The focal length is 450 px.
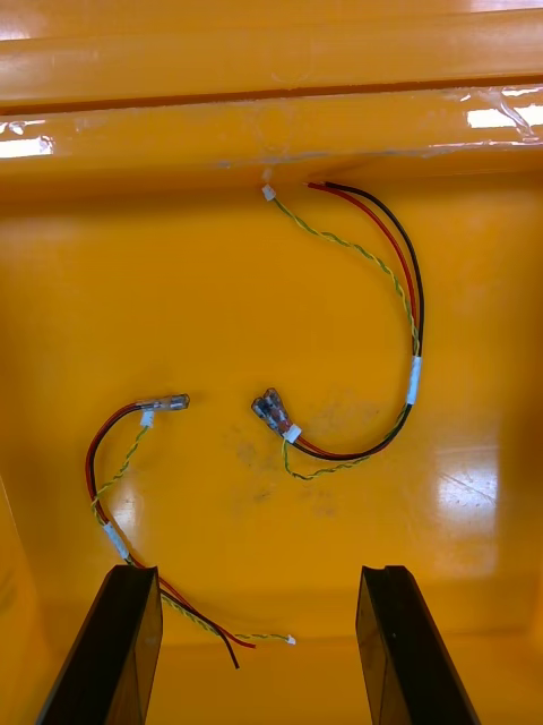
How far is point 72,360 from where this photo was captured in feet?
0.696

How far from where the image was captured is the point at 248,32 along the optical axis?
11.6 cm

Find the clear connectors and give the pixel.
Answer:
(273, 410)

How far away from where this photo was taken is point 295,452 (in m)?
0.230

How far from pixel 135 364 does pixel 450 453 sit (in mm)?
167

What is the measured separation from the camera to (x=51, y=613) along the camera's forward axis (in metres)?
0.267

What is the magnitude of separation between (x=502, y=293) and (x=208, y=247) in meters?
0.136

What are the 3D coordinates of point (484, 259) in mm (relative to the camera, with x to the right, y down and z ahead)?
(101, -46, 200)

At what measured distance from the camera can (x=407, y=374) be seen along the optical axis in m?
0.217

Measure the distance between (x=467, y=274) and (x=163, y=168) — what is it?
143 mm

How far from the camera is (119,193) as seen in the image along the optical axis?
18.8 centimetres

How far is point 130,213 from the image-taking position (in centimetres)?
19.1

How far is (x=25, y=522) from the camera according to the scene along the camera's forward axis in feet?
0.799

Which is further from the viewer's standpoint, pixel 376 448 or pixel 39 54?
pixel 376 448

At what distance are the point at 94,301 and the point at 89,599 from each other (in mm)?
181

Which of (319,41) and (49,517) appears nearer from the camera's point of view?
(319,41)

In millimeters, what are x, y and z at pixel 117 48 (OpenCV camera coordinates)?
(-38, -83, 117)
